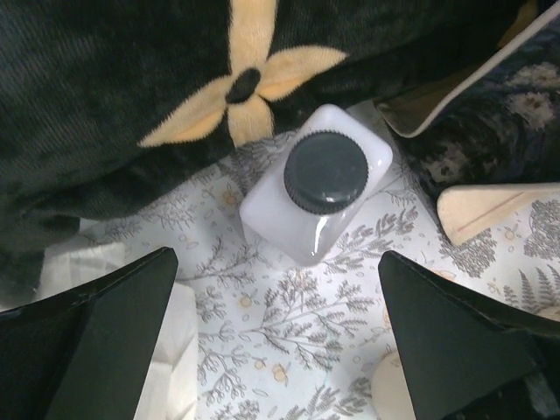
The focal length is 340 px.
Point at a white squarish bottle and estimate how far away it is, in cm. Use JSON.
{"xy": [302, 205], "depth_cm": 14.3}
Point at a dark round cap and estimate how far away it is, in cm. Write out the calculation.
Position in the image: (325, 171)
Endpoints: (294, 203), (354, 142)
Size in the image = √((354 − 294)² + (203 − 142)²) = 86 px
Physical size ≈ 3.6 cm
Distance from the camera = focal length × physical size / size in the image = 340 × 3.6 / 86 = 14.2 cm
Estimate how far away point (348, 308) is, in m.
0.31
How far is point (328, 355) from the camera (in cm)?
30.0
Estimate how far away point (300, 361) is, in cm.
29.7
